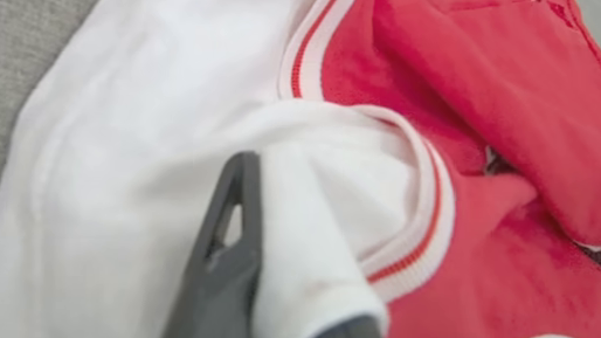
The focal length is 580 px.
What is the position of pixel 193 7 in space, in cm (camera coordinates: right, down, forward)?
(-2.7, -4.0, 13.8)

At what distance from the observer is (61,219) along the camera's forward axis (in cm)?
10.6

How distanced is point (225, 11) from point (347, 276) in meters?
0.09

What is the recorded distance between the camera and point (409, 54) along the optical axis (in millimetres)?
182

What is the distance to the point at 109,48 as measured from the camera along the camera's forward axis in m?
0.13

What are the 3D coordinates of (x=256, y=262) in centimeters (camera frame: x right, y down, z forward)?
(-0.6, 1.2, 7.9)

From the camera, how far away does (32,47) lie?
123 mm

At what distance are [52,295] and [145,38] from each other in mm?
58

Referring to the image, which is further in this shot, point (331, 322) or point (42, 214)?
point (42, 214)

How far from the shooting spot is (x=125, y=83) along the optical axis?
0.397ft

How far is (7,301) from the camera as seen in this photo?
0.339 ft

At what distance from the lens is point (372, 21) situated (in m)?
0.17

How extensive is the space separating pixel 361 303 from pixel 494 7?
231 mm

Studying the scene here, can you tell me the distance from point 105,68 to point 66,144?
0.02 m

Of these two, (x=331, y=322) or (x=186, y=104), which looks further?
(x=186, y=104)

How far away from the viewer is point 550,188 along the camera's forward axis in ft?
0.72

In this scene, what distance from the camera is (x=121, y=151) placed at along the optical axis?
4.48 inches

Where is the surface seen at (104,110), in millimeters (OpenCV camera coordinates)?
(-41, -12, 117)

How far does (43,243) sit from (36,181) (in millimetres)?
13
